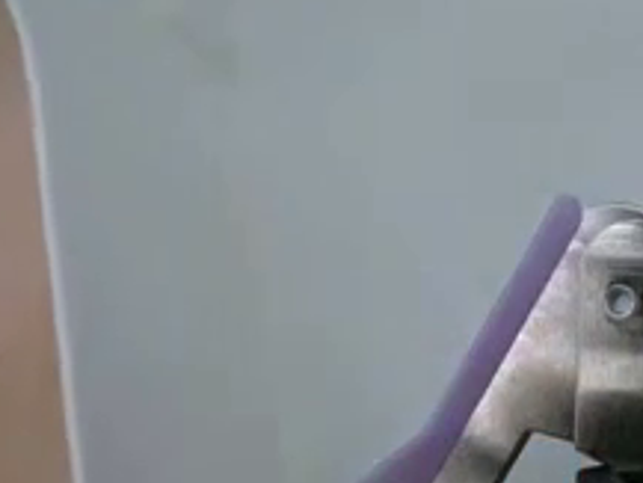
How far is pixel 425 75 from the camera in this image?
178 millimetres

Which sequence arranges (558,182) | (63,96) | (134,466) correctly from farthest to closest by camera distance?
(63,96) → (134,466) → (558,182)

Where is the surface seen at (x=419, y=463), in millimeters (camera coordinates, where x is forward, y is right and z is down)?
(107, 11, 25)

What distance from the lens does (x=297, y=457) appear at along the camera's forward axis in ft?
0.563

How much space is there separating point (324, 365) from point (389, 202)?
3.1cm

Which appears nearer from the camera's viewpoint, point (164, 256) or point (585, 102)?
point (585, 102)

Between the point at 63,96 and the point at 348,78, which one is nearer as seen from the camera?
the point at 348,78

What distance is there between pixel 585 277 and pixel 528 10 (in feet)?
0.284

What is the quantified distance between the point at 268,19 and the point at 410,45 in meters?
0.029

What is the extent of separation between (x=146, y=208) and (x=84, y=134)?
2.0 centimetres

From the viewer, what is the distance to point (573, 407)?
98 mm

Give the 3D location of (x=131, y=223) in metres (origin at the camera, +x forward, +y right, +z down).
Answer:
(0.196, -0.034, -0.003)

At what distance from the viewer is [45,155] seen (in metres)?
0.206

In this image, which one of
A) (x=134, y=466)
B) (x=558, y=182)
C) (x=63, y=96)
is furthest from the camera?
(x=63, y=96)

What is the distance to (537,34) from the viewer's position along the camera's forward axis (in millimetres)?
172

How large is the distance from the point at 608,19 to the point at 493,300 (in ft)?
0.178

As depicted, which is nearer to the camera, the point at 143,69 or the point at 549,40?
the point at 549,40

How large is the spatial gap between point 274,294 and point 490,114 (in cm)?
5.1

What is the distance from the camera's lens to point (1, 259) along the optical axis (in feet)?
0.667

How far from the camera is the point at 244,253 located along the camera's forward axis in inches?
7.28

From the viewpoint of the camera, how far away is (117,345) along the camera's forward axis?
19.2cm

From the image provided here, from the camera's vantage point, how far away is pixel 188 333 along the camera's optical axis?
186 mm

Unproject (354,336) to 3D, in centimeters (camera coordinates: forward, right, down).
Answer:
(17.2, 0.6, 1.7)
